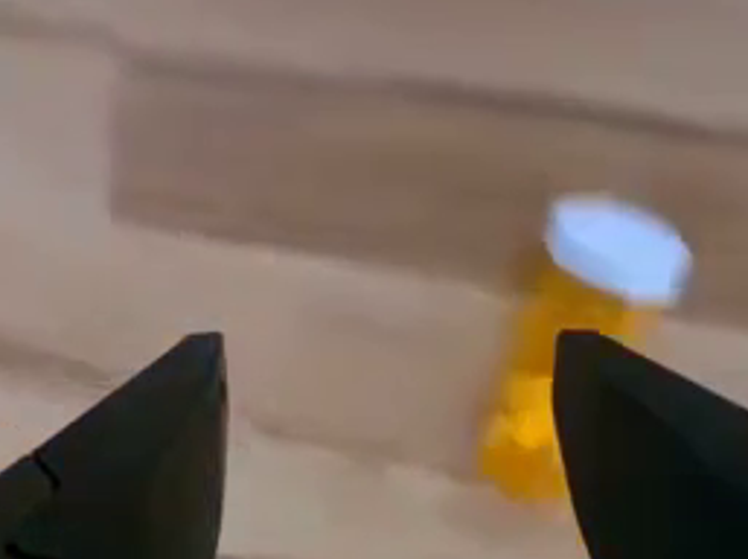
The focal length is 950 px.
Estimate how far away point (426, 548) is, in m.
0.24
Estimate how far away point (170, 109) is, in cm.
19.8
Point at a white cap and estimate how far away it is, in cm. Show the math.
Location: (618, 248)
Opposite edges: (549, 223), (688, 273)
Span in pixels = √((688 - 549)² + (273 - 223)²) = 148 px
Physical span ≈ 2.9 cm
Distance = focal length · physical span / span in pixels = 950 · 2.9 / 148 = 18.6 cm
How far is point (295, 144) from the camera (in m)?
0.20
